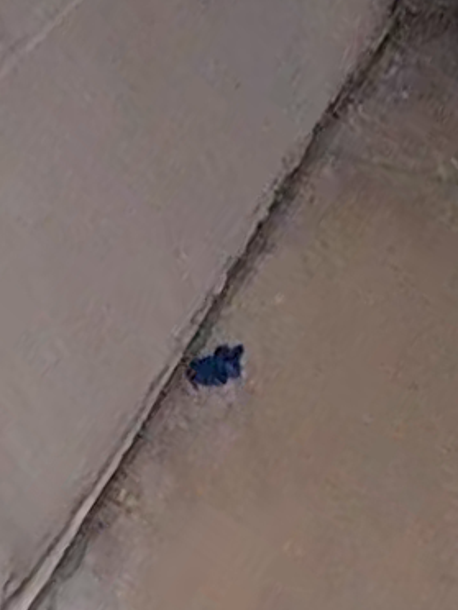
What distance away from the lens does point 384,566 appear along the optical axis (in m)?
1.51

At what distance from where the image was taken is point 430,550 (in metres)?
1.51

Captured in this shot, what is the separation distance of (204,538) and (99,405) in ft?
0.98

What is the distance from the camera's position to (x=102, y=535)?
5.020ft

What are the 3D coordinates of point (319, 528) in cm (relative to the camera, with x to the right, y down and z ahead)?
(14.9, 37.1, 154.1)

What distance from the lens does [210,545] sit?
1543 mm

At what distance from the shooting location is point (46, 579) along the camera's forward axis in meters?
1.39

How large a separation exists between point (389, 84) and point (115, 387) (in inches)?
32.79

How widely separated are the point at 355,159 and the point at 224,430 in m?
0.67

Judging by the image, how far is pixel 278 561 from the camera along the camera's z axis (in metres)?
1.53

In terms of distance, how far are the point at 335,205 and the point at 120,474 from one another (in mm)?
726

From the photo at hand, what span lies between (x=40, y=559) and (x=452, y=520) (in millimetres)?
656

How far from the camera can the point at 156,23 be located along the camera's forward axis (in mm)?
1203

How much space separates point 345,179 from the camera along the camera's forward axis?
1.96m

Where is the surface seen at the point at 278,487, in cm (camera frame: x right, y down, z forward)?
(8.2, 30.6, 156.0)

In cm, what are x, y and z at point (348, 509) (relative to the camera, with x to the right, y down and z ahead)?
(19.7, 33.7, 153.8)

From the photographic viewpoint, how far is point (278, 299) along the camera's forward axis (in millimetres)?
1859

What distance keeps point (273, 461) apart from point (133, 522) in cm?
25.3
